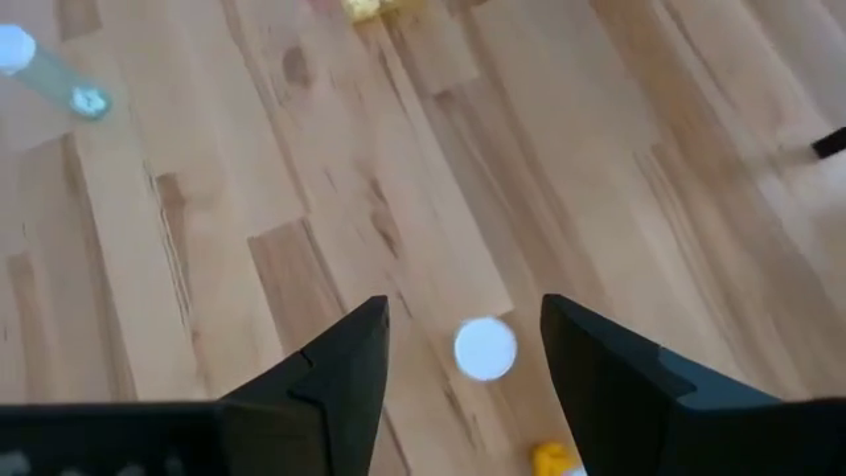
The hand-frame displacement from the fingertips to the white cap at pixel <485, 341> is 0.5 inches to the right, 1.9 inches down and 2.3 inches forward.
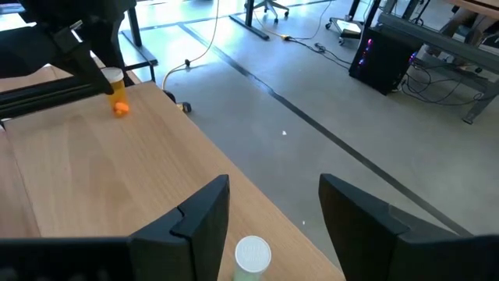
The hand-frame displacement from the fingertips to the white cap at pixel <253, 254> is 0.4 inches to the left, 3.3 inches down and 1.7 inches forward.
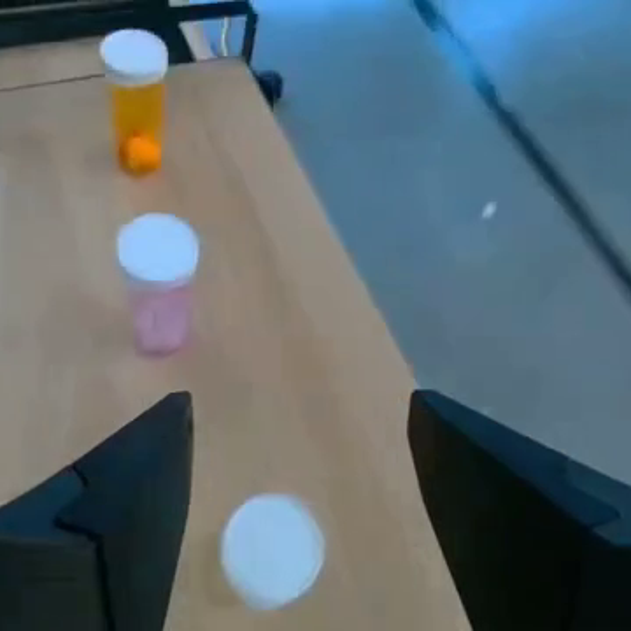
The hand-frame displacement from the fingertips to the pink medicine bottle at pixel <158, 239> is 1.7 inches to the left, 0.6 inches up and 3.3 inches forward.
